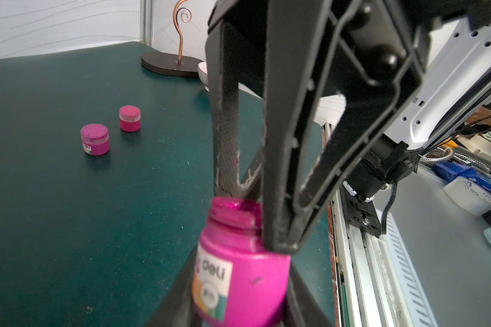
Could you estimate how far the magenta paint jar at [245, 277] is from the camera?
6 centimeters
